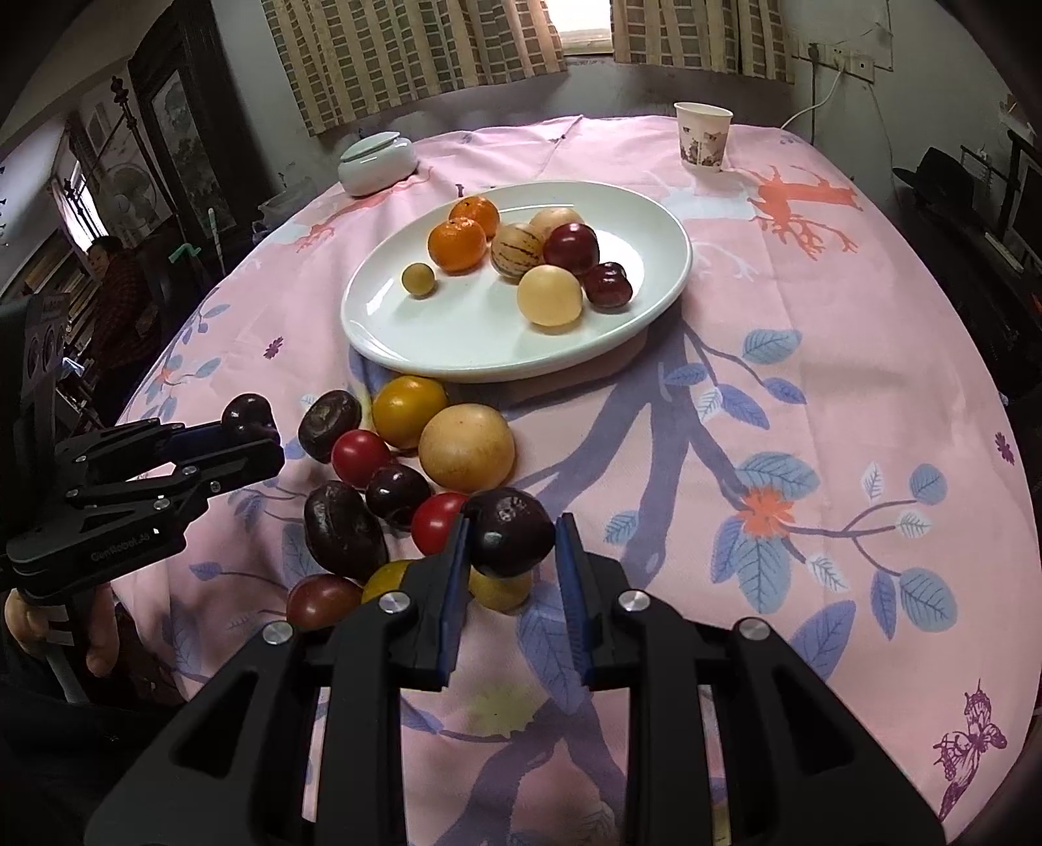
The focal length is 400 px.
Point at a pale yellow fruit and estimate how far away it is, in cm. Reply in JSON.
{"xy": [468, 442], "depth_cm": 17.7}
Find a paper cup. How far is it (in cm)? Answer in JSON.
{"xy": [703, 127], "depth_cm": 32.5}
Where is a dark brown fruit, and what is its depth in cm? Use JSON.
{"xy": [345, 539], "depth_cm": 15.5}
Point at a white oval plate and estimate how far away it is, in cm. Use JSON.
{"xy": [464, 333], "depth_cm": 25.8}
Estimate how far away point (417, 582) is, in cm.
8.4
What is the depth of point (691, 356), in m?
0.217
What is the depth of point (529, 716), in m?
0.123
